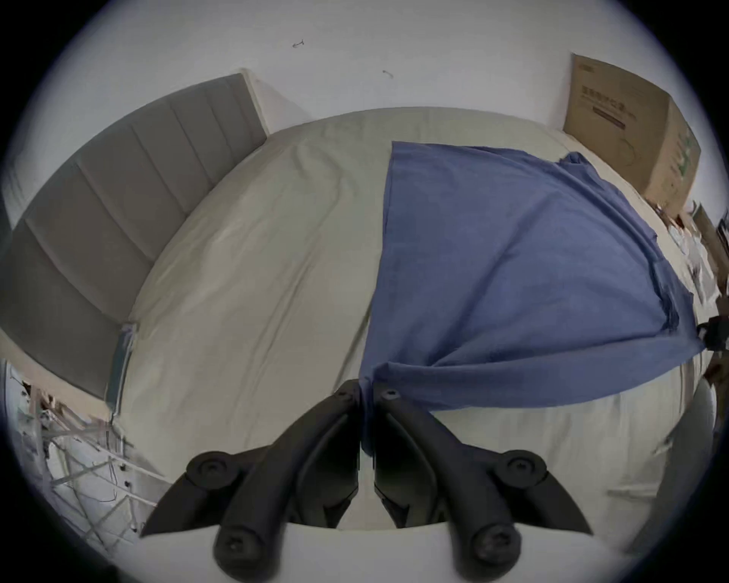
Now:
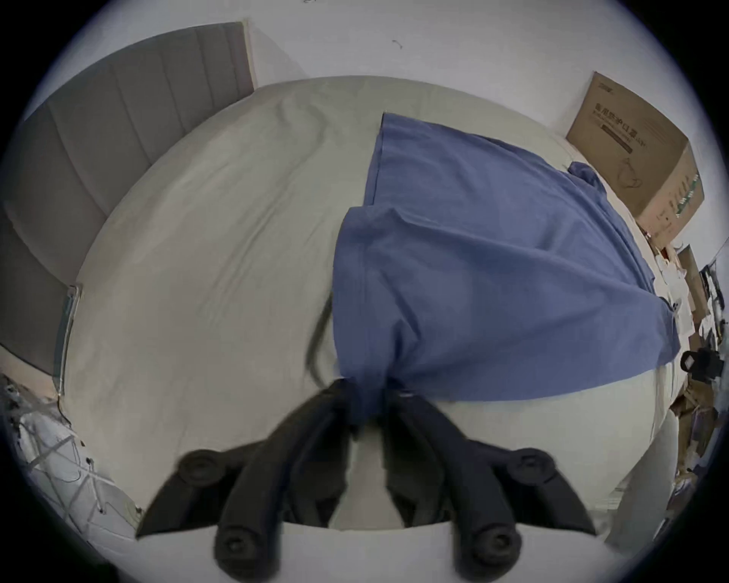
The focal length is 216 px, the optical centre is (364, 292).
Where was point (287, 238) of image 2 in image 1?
[328, 274]
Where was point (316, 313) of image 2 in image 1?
[357, 327]
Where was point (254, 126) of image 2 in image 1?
[278, 179]
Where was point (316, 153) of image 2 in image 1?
[338, 201]
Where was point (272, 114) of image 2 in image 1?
[291, 165]
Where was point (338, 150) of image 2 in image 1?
[355, 196]
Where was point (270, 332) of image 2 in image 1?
[324, 344]
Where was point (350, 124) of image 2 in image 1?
[360, 168]
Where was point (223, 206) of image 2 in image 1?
[270, 253]
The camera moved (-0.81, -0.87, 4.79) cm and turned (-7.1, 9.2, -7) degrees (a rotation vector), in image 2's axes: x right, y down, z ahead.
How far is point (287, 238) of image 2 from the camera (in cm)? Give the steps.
Same point in image 1: (328, 274)
Lens distortion: small
Corrected for the turn = (328, 274) rotated by (7.1, -9.2, 7) degrees = (294, 239)
Parallax in x = 294 − 287 = 7 px, too small to triangulate
Depth ≈ 15.5 cm
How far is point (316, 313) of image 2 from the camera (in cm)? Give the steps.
Same point in image 1: (357, 327)
Lens distortion: small
Corrected for the turn = (357, 327) rotated by (7.1, -9.2, 7) degrees = (319, 297)
Parallax in y = 297 − 313 = -16 px
Pixels from centre = 297 − 292 = 5 px
Depth = (focal length × move down − pixels from centre × move ahead) ÷ parallax = (216 × (-0.87) − 5 × 4.79) ÷ (-16) = (-187.92 − 23.95) ÷ (-16) = -211.87 ÷ (-16) = 13.2 cm
